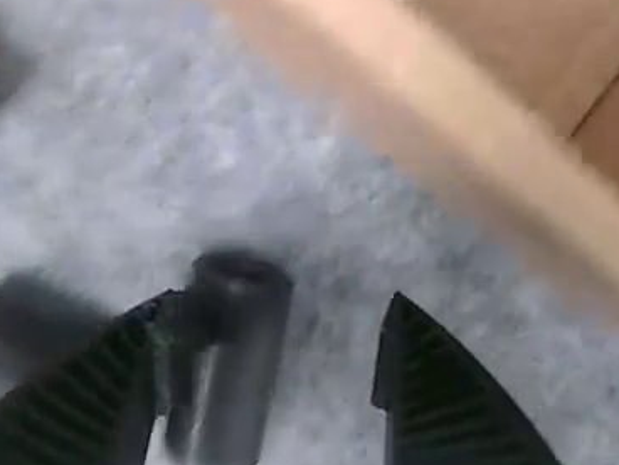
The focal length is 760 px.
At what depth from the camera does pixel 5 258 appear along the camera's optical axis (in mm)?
130

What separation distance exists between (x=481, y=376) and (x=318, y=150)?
5.1 centimetres

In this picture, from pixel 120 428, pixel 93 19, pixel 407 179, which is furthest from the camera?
pixel 407 179

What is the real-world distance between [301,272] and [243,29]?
0.046 metres

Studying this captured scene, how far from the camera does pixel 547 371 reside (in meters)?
0.163

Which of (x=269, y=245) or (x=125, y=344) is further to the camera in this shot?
(x=269, y=245)

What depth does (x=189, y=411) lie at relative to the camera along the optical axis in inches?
5.14

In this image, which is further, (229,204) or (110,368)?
(229,204)

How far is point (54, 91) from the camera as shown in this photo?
0.411 ft

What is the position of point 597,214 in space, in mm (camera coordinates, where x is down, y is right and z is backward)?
(-2, 29, -78)

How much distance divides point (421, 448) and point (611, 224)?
0.035 meters

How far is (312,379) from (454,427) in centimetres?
5.5

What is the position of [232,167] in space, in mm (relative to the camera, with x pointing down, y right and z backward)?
(-12, -14, -136)

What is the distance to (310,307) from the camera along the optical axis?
14.7 centimetres

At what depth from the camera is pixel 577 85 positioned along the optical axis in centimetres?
14.6

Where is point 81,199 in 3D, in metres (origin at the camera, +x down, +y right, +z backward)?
(-0.006, -0.040, -0.131)

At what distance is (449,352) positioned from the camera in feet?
0.374

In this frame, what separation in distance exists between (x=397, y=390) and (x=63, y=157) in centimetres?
6.8

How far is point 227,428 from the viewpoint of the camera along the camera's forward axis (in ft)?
0.430

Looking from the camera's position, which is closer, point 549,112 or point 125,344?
point 125,344

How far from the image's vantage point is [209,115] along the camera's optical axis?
0.133 meters

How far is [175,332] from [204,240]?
0.077ft

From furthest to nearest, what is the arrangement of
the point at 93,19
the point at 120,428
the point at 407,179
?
1. the point at 407,179
2. the point at 93,19
3. the point at 120,428
